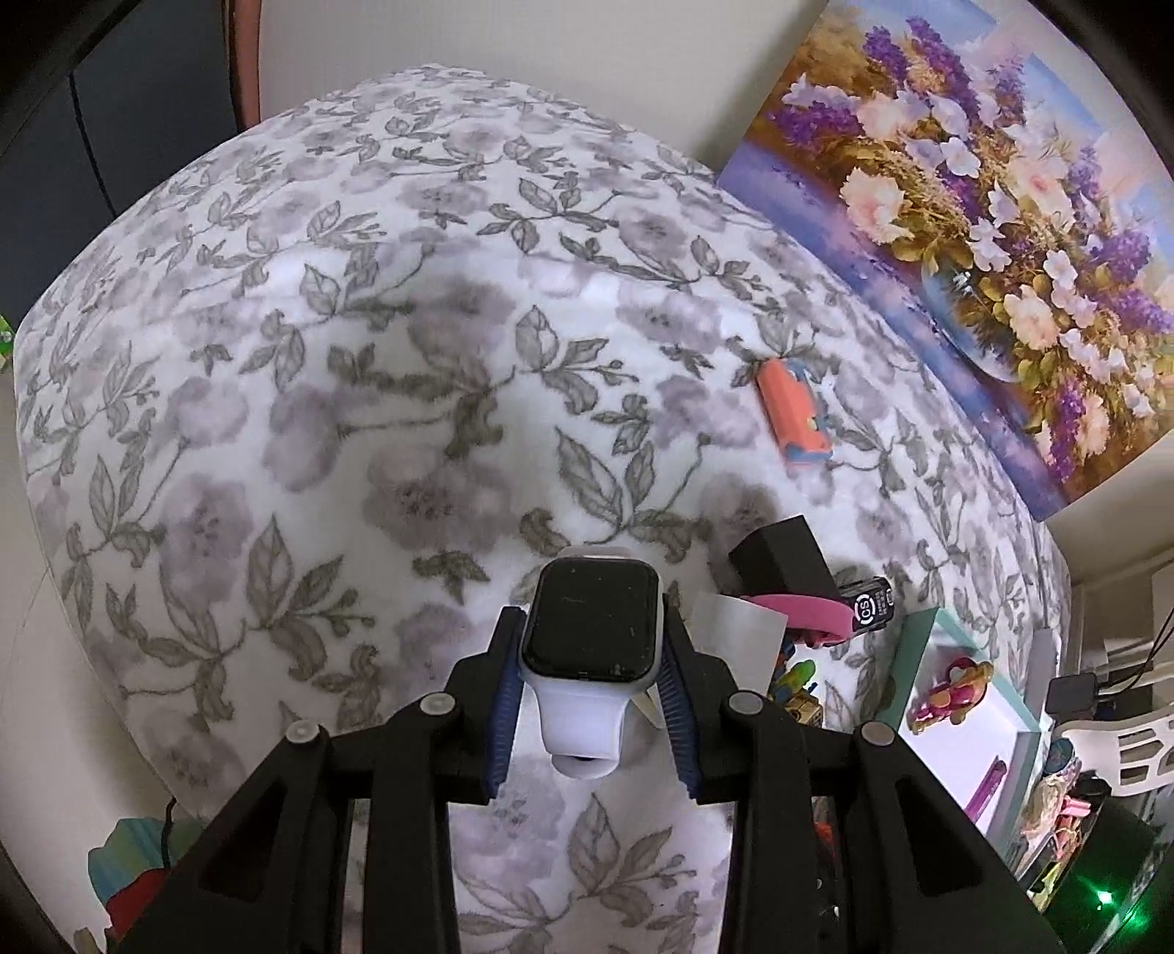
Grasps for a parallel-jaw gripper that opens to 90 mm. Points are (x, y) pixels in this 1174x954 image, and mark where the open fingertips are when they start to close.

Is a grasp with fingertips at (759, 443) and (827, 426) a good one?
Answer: Yes

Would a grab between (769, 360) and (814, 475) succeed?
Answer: Yes

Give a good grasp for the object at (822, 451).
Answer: [[740, 407], [826, 412]]

